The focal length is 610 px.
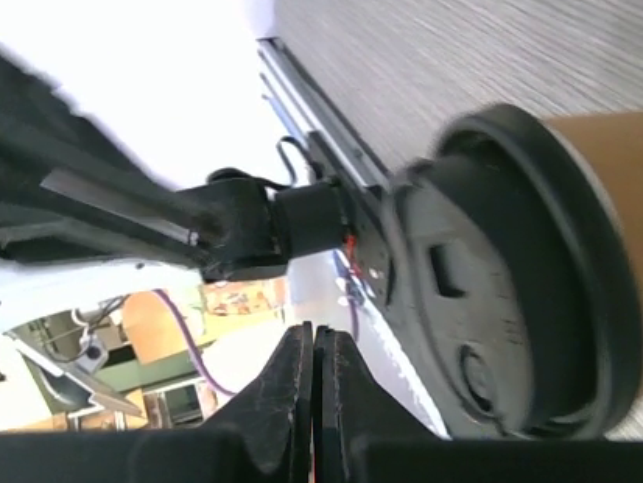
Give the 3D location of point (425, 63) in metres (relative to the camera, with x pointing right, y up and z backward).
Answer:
(0.062, 0.105, -0.364)

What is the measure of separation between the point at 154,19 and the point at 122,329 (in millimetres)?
565

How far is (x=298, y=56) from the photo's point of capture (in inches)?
24.48

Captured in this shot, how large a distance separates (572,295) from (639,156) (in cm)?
3.5

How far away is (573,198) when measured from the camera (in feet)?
0.38

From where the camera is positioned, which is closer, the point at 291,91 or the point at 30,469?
the point at 30,469

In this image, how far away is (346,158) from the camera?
21.20 inches

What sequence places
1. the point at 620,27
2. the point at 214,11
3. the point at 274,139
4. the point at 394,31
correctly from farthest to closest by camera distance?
the point at 274,139 > the point at 214,11 > the point at 394,31 > the point at 620,27

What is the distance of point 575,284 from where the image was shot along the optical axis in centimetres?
11.6

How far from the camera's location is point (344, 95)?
0.51m

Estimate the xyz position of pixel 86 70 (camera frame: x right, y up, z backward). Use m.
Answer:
(-0.273, 0.198, -0.720)

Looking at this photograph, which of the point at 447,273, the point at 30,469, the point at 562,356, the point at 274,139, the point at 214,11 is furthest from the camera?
the point at 274,139

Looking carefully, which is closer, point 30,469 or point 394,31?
point 30,469

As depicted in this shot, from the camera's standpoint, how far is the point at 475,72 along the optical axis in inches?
12.43

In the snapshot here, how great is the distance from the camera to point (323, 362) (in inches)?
4.47

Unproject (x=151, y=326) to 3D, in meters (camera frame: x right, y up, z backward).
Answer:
(-0.303, -0.152, -1.091)

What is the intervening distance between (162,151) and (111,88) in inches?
4.25

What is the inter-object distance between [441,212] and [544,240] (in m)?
0.03

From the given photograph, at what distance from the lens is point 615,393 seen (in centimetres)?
11.8

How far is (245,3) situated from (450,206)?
668 millimetres

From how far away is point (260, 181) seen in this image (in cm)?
54.2

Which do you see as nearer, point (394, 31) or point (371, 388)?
point (371, 388)
